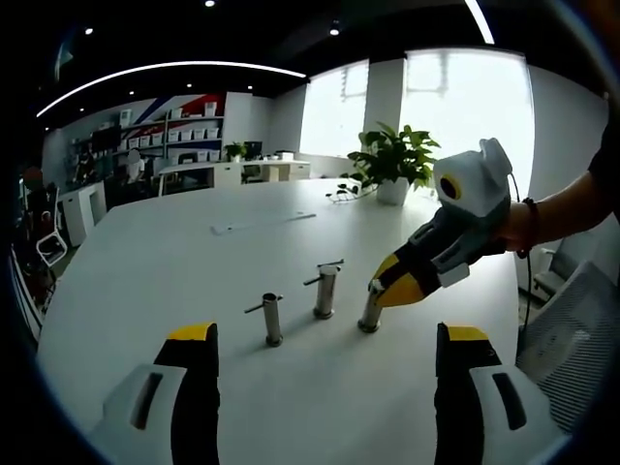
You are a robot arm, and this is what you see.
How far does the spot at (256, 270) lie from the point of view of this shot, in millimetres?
319 mm.
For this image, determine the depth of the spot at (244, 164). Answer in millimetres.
2873 mm.
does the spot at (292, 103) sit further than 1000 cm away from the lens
No.
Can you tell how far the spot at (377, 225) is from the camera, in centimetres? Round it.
59 cm.
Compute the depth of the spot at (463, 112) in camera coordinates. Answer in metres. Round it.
1.62 m.
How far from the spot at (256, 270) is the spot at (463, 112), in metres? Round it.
2.63 m.
